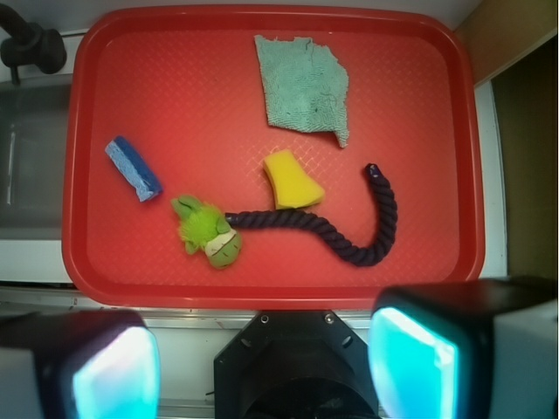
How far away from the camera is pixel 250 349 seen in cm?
25.4

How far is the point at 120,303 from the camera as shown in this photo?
0.840ft

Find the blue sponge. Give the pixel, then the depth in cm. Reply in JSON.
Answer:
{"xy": [134, 168], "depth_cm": 25.0}

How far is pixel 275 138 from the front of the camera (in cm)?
27.8

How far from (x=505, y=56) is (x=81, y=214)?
0.422m

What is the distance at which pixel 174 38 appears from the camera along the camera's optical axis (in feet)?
0.946

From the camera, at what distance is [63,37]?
291mm

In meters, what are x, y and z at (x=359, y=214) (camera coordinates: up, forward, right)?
(0.000, 0.272, 0.089)

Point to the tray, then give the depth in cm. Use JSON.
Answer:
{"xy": [261, 288], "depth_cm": 26.5}

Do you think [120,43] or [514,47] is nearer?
[514,47]

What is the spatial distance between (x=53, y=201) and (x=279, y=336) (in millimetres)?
258

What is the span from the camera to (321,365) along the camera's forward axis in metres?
0.208

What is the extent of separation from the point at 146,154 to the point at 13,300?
0.202 meters

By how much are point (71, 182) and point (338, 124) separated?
260 millimetres

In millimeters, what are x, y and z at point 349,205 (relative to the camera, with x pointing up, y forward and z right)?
(8, 273, 80)

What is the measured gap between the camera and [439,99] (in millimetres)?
284

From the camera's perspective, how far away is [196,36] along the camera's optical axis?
0.288 m
